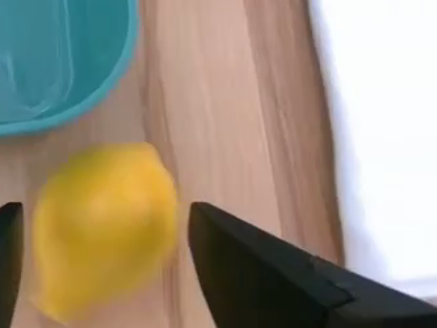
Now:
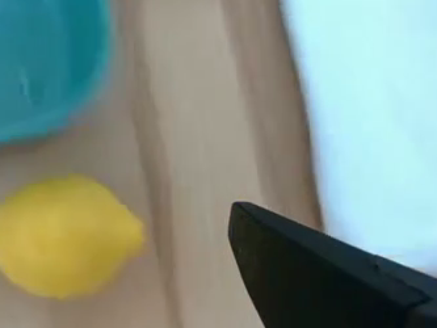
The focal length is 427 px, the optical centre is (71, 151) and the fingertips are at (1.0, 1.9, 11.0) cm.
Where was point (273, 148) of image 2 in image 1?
[292, 158]
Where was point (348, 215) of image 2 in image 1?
[370, 234]
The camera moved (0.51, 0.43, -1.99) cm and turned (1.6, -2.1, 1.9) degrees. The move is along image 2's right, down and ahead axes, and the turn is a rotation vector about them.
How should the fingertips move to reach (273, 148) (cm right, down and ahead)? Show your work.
Match in image 1: (292, 158)
Lens distortion: small
Without the rotation = (292, 158) rotated by (-1.6, 2.1, -1.9) degrees = (313, 162)
Disparity in x = 313 - 273 = 40 px
Pixels from centre = 313 - 71 = 242 px
Depth = (focal length × move right - pixels from centre × move ahead) / disparity = (427 × 0.51 - 242 × (-1.99)) / 40 = (217.77 - (-481.58)) / 40 = 699.35 / 40 = 17.5 cm
Right of the camera = (x - centre x) × depth / focal length = (273 - 71) × 17.5 / 427 = 8.3 cm
Down from the camera = (y - centre y) × depth / focal length = (148 - 151) × 17.5 / 427 = -0.1 cm
From the fingertips = (right, down, depth) - fingertips = (8.3, -0.1, 17.5) - (1.0, 1.9, 11.0) = (7.3, -2.0, 6.5) cm
Between the fingers? no
